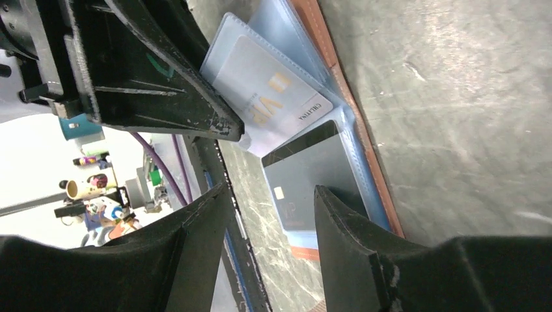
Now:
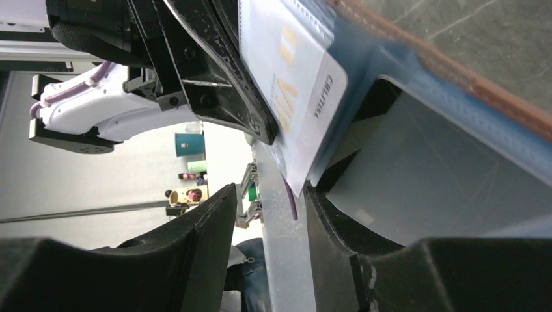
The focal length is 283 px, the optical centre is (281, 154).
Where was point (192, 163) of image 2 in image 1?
[88, 145]
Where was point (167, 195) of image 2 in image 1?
[62, 186]
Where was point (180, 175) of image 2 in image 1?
[76, 160]
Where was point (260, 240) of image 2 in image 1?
hidden
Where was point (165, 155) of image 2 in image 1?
[50, 140]
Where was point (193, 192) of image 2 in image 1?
[96, 178]
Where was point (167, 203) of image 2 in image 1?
[64, 195]
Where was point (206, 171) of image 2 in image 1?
[107, 152]
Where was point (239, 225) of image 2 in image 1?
[151, 211]
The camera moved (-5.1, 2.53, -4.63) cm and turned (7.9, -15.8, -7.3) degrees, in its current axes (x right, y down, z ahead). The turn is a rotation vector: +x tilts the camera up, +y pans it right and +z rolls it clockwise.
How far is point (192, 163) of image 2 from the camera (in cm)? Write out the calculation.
In image 1: (88, 145)
Lens distortion: small
Corrected for the turn = (88, 145) rotated by (-7.9, 15.8, 7.3) degrees = (186, 166)
Shift in x = 186 - 192 = -6 px, too small to triangulate
Depth by eye ≈ 277.9 cm
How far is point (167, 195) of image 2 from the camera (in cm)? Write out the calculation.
In image 1: (62, 186)
Lens distortion: small
Corrected for the turn = (62, 186) rotated by (-7.9, 15.8, 7.3) degrees = (160, 198)
Shift in x = 160 - 167 = -7 px, too small to triangulate
Depth by eye ≈ 265.9 cm
